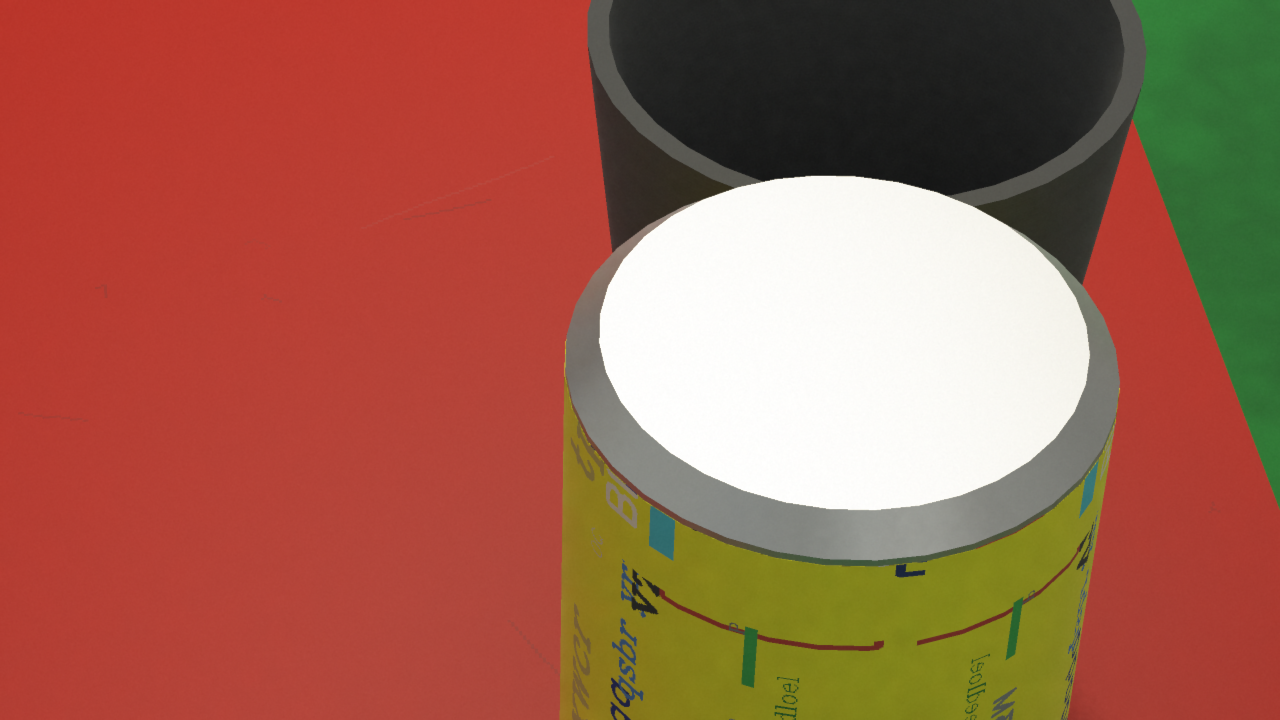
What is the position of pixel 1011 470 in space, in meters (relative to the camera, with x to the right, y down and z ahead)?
(0.042, 0.013, 0.404)

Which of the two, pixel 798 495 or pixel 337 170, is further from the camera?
pixel 337 170

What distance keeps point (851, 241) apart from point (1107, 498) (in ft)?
0.505

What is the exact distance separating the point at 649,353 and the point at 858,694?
0.047m

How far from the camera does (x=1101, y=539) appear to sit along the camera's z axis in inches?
22.30

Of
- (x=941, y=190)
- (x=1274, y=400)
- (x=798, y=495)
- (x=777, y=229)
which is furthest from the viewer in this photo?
(x=1274, y=400)

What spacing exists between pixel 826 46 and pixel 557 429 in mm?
88

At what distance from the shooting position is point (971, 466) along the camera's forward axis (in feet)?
1.327

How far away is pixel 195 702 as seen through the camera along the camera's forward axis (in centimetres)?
53.7

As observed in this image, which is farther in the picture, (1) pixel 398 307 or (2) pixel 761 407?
(1) pixel 398 307

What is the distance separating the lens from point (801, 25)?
527mm

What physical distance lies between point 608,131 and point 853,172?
7.1 cm

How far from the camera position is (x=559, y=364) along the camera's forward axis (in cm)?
59.3

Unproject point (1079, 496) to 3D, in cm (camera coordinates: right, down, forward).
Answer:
(5.1, 1.6, 41.1)

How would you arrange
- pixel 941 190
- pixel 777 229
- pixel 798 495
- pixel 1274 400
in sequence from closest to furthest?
pixel 798 495 < pixel 777 229 < pixel 941 190 < pixel 1274 400

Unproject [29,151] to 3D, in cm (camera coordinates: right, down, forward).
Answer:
(-10.8, -3.7, 62.9)

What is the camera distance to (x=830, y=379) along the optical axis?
414 millimetres

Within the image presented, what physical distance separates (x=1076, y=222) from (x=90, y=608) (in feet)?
0.558

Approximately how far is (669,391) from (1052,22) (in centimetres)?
12.4

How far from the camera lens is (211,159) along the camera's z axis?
0.629 m

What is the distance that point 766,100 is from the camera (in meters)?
0.533

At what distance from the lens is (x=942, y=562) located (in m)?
0.401
